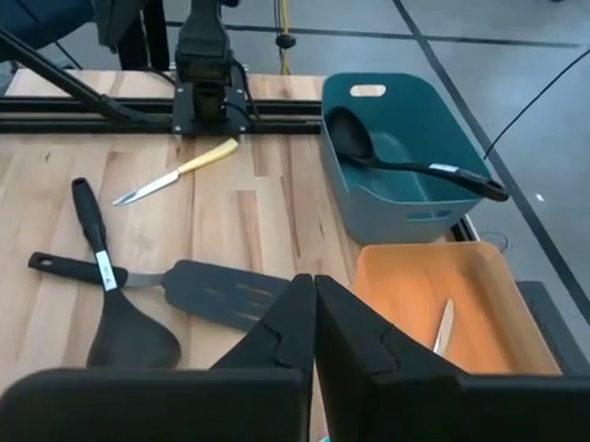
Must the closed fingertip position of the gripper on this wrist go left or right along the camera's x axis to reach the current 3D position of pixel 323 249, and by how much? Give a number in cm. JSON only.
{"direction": "right", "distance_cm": 3.3}

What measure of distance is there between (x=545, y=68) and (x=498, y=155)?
1155 millimetres

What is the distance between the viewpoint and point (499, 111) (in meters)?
2.40

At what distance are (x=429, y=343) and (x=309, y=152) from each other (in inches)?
13.97

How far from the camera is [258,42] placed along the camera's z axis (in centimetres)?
255.0

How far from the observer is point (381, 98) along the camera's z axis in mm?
678

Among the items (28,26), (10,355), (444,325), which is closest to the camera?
(10,355)

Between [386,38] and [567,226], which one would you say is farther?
[386,38]

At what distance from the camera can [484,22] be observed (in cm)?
312.9

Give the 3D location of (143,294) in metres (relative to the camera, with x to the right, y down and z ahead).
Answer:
(-0.188, 0.091, 0.486)

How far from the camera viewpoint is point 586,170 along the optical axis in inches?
84.23

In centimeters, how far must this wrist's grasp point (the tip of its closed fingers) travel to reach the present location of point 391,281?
45.3

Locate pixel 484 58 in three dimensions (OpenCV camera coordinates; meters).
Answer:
(1.298, -1.115, 2.769)

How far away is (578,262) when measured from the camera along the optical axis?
173.6cm

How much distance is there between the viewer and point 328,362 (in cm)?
8.3

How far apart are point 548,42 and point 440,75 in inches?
45.86

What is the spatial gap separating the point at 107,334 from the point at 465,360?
0.41 meters

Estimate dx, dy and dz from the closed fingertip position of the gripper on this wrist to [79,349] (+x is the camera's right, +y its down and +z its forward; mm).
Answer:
(-248, 125, 324)

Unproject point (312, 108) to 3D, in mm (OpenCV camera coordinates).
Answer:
(32, -205, 730)

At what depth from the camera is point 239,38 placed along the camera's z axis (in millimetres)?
2552

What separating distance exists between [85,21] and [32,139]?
1.13 m

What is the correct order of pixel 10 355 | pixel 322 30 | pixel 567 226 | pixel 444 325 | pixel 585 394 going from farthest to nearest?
1. pixel 322 30
2. pixel 567 226
3. pixel 444 325
4. pixel 10 355
5. pixel 585 394

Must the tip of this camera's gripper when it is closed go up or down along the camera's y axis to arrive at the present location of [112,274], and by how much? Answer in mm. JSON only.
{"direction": "down", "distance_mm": 44}

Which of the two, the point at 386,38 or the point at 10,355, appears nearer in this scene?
the point at 10,355

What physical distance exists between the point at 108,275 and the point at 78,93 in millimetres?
305

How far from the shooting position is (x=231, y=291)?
0.49 meters
